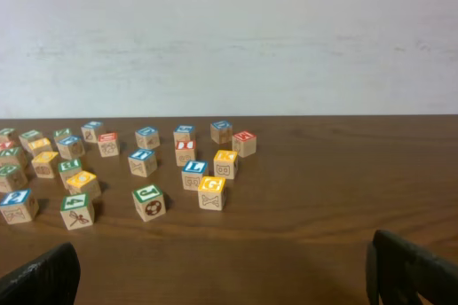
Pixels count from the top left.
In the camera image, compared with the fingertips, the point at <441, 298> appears lower.
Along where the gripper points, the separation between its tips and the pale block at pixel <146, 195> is 22.4 cm.
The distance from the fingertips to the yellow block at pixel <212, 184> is 26.3 cm.
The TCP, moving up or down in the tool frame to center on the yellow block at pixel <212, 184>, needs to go 10.7 cm down.
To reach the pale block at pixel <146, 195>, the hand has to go left.
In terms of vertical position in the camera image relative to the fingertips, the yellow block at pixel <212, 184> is further up.
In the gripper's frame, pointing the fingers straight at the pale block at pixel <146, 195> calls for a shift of 8.5 cm left and 11.3 cm down.
